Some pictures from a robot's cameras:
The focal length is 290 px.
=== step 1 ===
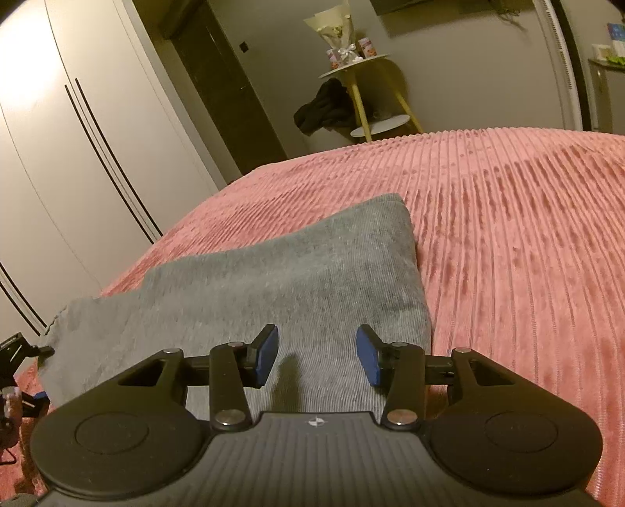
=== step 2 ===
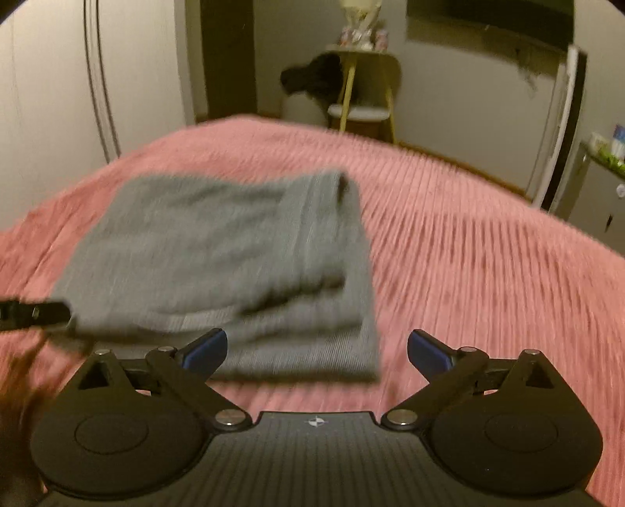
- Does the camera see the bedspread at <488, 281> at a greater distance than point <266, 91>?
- no
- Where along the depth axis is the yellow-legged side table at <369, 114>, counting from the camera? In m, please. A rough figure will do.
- about 1.61 metres
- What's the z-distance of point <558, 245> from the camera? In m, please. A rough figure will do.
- about 0.31 metres
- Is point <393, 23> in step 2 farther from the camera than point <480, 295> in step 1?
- yes
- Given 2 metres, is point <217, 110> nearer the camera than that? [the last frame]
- no
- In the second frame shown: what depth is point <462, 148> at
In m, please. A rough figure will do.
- about 1.59 metres
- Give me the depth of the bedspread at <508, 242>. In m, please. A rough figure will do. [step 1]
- about 0.18 metres
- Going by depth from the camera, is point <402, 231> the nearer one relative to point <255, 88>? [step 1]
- yes
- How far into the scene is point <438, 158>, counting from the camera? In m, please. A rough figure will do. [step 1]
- about 0.35 metres
